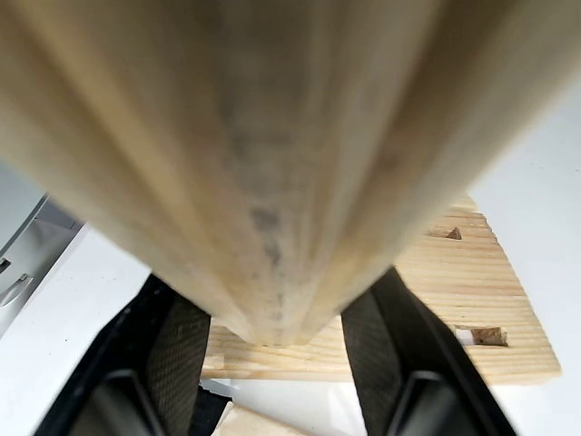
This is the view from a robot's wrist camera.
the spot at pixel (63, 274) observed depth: 19.6 cm
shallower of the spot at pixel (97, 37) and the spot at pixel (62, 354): the spot at pixel (97, 37)
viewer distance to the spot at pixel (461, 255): 17.3 cm
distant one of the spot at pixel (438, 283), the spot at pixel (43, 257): the spot at pixel (43, 257)
